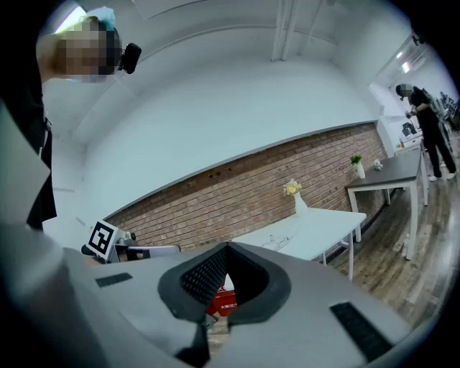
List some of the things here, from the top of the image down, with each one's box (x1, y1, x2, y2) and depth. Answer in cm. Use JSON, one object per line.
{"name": "yellow flower bouquet", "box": [283, 179, 302, 196], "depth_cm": 75.7}
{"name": "white vase", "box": [294, 192, 308, 216], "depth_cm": 76.3}

